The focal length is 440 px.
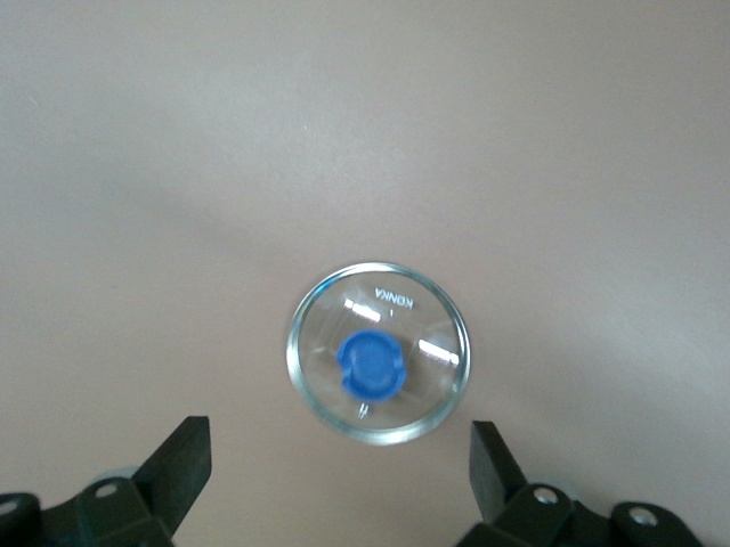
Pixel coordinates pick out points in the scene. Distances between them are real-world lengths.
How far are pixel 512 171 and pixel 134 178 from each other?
14.43 inches

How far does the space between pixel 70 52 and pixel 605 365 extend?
596 mm

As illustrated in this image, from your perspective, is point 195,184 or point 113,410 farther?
point 113,410

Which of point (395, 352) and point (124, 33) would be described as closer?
point (395, 352)

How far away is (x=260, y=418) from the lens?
44.5cm

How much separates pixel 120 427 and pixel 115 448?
2.4 cm

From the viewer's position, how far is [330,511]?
44.4cm

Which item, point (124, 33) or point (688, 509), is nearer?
point (688, 509)

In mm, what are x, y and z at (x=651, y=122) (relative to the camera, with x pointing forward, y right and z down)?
(376, 243, -134)

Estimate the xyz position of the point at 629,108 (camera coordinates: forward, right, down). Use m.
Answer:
(0.378, 0.225, -0.146)

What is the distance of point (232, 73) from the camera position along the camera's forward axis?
41.8cm

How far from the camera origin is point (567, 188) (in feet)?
1.28

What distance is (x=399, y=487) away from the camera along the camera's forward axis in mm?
432

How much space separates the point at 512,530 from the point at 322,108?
0.39 m

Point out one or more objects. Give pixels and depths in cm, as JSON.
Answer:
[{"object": "lid", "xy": [428, 342], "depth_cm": 41.6}]

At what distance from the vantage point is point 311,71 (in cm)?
40.8

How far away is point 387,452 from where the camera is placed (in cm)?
43.1

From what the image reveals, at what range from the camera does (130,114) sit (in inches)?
17.10
